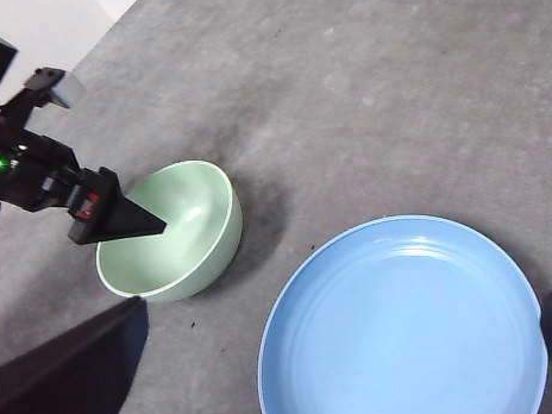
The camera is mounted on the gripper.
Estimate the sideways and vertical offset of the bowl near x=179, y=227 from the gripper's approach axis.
163 mm left, 162 mm down
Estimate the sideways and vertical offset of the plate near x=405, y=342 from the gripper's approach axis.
43 mm right, 171 mm down
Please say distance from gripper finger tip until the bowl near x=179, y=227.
440 mm
